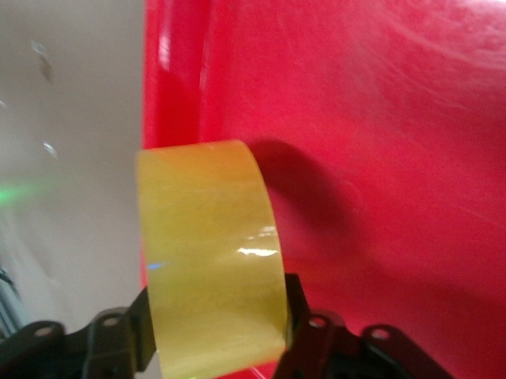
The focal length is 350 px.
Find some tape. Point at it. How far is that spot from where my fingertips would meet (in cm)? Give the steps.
Where the fingertips would meet: at (228, 291), depth ≈ 16.4 cm
Tape: at (216, 282), depth ≈ 11.3 cm
Ahead = object depth − fingertip depth = 11.3 − 16.4 = -5.1 cm
Right of the fingertips ≈ -0.1 cm
Down from the fingertips ≈ -2.1 cm
Straight-line distance = √(ahead² + right² + down²) = √((-5.1)² + (-0.1)² + (-2.1)²) = 5.5 cm
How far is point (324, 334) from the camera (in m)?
0.109
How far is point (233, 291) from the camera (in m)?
0.114
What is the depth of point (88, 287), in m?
0.499
